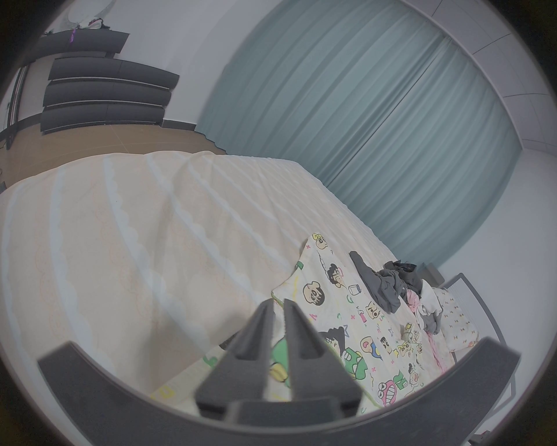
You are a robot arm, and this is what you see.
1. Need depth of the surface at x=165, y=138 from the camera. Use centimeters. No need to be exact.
About 106 cm.
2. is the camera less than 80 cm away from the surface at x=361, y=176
No.
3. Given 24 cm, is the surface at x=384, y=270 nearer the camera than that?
No.
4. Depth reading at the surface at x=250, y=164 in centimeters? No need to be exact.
About 48 cm.
